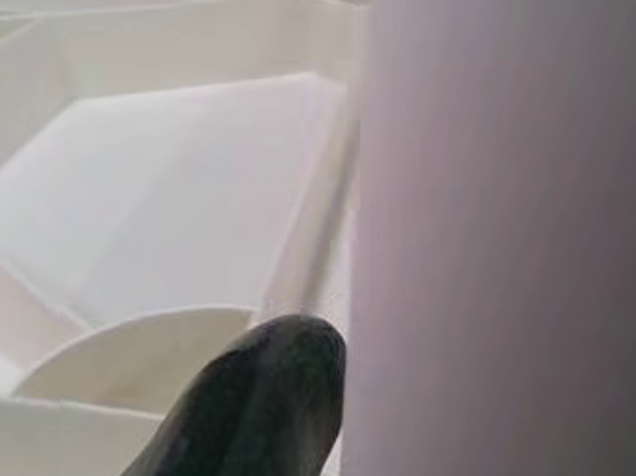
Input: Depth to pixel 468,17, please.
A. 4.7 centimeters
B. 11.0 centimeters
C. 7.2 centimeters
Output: A.
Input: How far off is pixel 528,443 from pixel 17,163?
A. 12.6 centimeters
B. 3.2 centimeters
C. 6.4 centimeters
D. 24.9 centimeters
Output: D.
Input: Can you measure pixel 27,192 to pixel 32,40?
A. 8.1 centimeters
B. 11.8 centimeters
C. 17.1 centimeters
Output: A.
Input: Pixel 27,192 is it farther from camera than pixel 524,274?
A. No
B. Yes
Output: B.
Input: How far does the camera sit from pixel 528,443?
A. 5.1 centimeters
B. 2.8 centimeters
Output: A.
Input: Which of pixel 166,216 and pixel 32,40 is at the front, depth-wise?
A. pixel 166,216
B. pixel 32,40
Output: A.
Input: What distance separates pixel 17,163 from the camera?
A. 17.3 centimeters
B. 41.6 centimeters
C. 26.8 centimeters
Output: C.
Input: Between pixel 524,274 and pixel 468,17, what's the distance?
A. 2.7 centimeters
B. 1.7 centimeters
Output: B.
